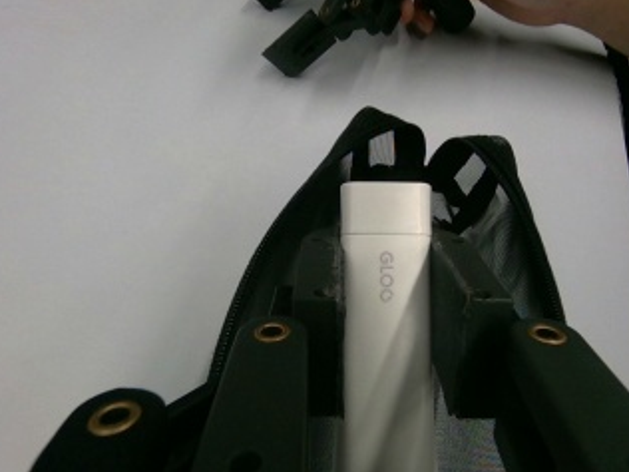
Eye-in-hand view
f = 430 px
Find the distance between the white rectangular stick marked GLOO at (387, 293) and the spot at pixel (186, 68). In cm, please. A rough figure will do. Answer in a sentence.
The estimated distance from the spot at pixel (186, 68) to the white rectangular stick marked GLOO at (387, 293) is 24 cm.
is the spot at pixel (245, 152) nearer to camera compared to the white rectangular stick marked GLOO at (387, 293)
True or false?
false
The spot at pixel (186, 68) vs the spot at pixel (494, 253), which is nearer the lens? Answer in a sentence.
From the camera's viewpoint, the closer of the spot at pixel (186, 68) and the spot at pixel (494, 253) is the spot at pixel (494, 253).
Answer this for the image: the spot at pixel (576, 281) closer to the camera than the spot at pixel (610, 72)? True or false?
true
How much distance separates the camera from the spot at pixel (626, 259) (cm)? A rough figure will do. Answer in a sentence.
The camera's distance to the spot at pixel (626, 259) comes out to 21 cm.
what is distance between the spot at pixel (626, 259) and the spot at pixel (245, 152)
In cm, please. A rough figure will do. Answer in a sentence.
Going straight from the spot at pixel (626, 259) to the spot at pixel (245, 152) covers 21 cm.
does the spot at pixel (610, 427) sit further than 10 cm away from the lens
True or false?
false
